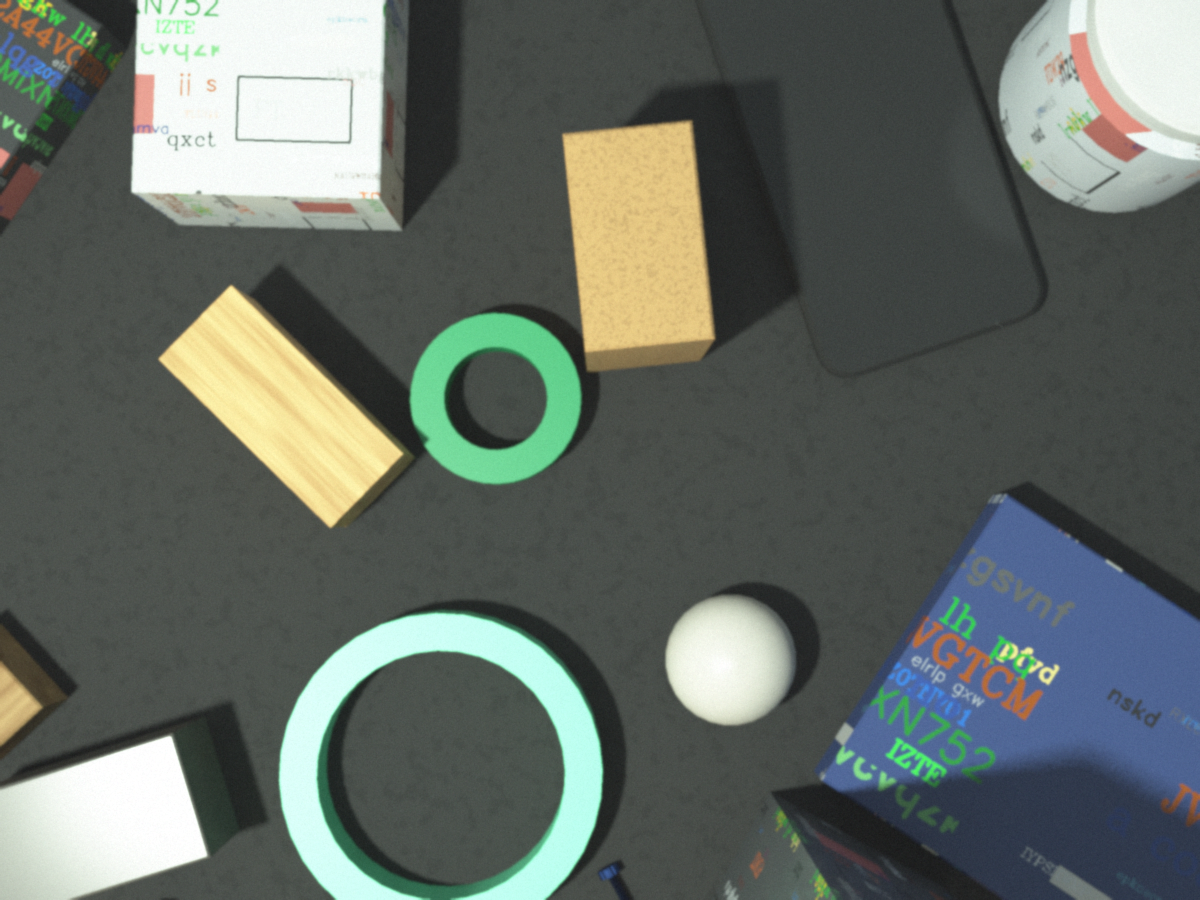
How wide is the roll of tape at (470, 346), for grasping purposes? Answer in millimeters. Tell me briefly.
Answer:
roughly 52 millimeters
Can I get the width of the block at (287, 408)? Answer in millimeters. Tell me briefly.
Answer:
It measures about 32 millimeters.
Tell me the distance from the viewpoint to the box at (639, 245). Answer in millimeters. Tell me briefly.
Answer:
Estimated at 585 millimeters.
the ball, width
Answer in millimeters. Tell me briefly.
Answer:
Close to 39 millimeters.
